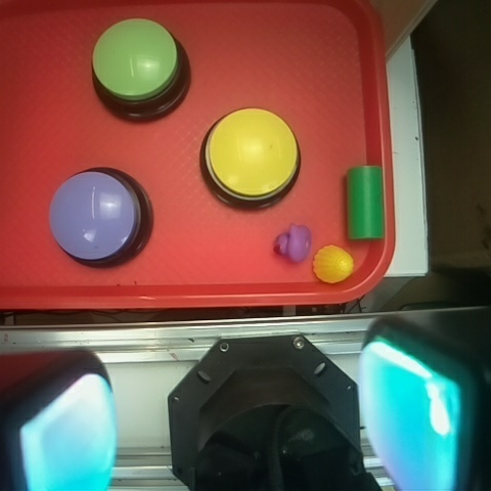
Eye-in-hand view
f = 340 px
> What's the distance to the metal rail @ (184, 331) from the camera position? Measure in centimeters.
29cm
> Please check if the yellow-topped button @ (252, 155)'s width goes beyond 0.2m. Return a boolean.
False
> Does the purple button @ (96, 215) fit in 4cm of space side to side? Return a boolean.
False
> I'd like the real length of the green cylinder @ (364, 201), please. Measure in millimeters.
62mm
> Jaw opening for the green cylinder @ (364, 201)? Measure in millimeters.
28mm
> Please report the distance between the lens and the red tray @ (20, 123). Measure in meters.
0.30m
